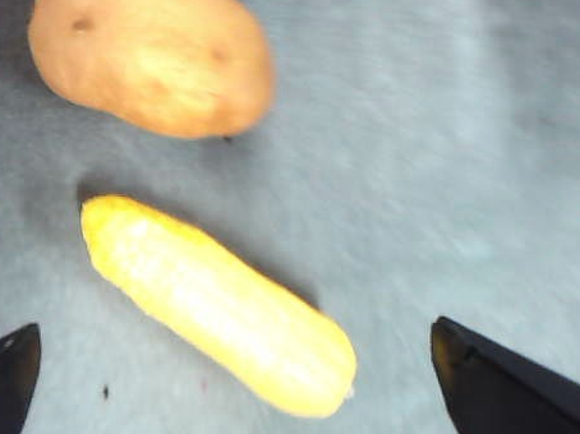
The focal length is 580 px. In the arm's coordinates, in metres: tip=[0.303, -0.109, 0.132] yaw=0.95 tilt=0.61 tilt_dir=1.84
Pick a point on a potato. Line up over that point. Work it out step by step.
Potato: pixel (153, 46)
Going straight down, the gripper lands at: (121, 314)
Offset right in the image: about -0.002 m
Offset up in the image: about 0.094 m
Image right, in the arm's axes = (cos(yaw), sin(yaw)) = (cos(0.95), sin(0.95)) = (0.582, 0.813)
Image up, in the arm's axes = (-sin(yaw), cos(yaw)) = (-0.813, 0.582)
Move = offset right * image right + offset up * image up = -0.002 * (0.582, 0.813) + 0.094 * (-0.813, 0.582) = (-0.078, 0.053) m
New position = tip + move = (0.303, -0.109) + (-0.078, 0.053) = (0.225, -0.056) m
Distance to move = sqrt((-0.078)^2 + 0.053^2) = 0.094 m
Lined up before moving (within 0.02 m)? 0.094 >= 0.02, so no
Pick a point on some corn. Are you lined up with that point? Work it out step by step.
Corn: pixel (217, 304)
Going straight down, the gripper lands at: (121, 314)
Offset right in the image: about 0.028 m
Offset up in the image: about 0.004 m
Image right, in the arm's axes = (cos(yaw), sin(yaw)) = (cos(0.95), sin(0.95)) = (0.582, 0.813)
Image up, in the arm's axes = (-sin(yaw), cos(yaw)) = (-0.813, 0.582)
Move = offset right * image right + offset up * image up = 0.028 * (0.582, 0.813) + 0.004 * (-0.813, 0.582) = (0.013, 0.025) m
New position = tip + move = (0.303, -0.109) + (0.013, 0.025) = (0.316, -0.084) m
Distance to move = sqrt(0.013^2 + 0.025^2) = 0.028 m
Lined up (within 0.02 m)? 0.028 >= 0.02, so no
